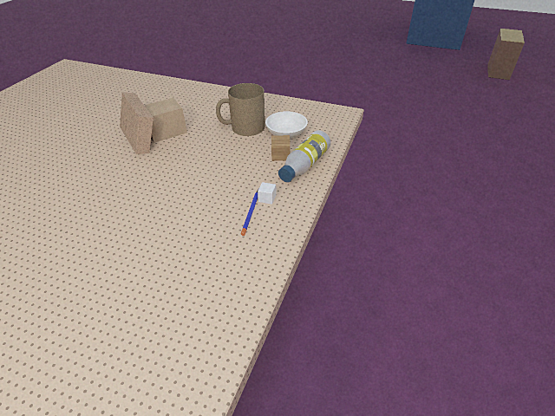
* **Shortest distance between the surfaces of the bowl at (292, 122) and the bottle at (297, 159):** 2.8 centimeters
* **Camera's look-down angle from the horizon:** 42°
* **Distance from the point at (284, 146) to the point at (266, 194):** 13.4 centimeters
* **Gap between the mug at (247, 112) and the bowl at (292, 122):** 0.7 centimeters
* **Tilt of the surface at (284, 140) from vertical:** 89°
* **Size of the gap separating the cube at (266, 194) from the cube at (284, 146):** 10.2 centimeters
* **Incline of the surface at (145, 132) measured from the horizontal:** 90°
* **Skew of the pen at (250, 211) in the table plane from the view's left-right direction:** 79°
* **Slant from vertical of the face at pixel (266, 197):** 1°
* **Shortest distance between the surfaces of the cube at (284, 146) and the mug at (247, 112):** 7.1 centimeters
